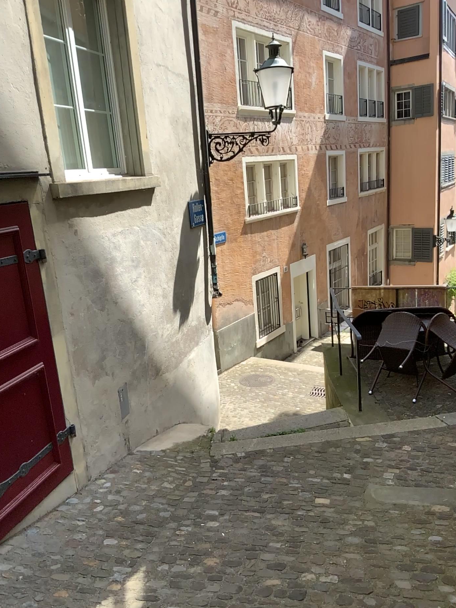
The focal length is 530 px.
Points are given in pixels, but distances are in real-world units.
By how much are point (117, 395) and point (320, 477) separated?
6.12 feet

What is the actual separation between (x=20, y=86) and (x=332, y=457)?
3.66m

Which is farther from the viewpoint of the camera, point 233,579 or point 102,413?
point 102,413

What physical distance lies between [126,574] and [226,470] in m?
1.59

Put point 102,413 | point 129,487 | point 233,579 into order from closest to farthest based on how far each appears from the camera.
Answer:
point 233,579 → point 129,487 → point 102,413

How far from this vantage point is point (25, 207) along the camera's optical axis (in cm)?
335

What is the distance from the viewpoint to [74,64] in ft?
13.9

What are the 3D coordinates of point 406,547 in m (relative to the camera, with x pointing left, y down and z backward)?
(-1.01, 1.37, -2.98)

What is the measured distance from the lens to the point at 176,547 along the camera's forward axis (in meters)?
3.11

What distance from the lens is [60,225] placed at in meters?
3.76

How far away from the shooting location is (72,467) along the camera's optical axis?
3875mm

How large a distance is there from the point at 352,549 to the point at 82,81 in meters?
3.97

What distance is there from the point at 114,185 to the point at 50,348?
152cm

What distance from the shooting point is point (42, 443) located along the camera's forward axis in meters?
3.54

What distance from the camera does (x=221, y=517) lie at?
3.48m

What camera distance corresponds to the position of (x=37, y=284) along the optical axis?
3.46 metres

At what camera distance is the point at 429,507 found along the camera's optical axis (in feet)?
11.3

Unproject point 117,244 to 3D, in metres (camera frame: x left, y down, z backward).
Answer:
(0.96, -0.51, -4.55)

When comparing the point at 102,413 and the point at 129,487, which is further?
the point at 102,413

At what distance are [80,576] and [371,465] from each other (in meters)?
2.44

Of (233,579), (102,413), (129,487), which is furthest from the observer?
(102,413)

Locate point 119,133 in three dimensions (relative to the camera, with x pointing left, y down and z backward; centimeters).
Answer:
(97, -153, -473)
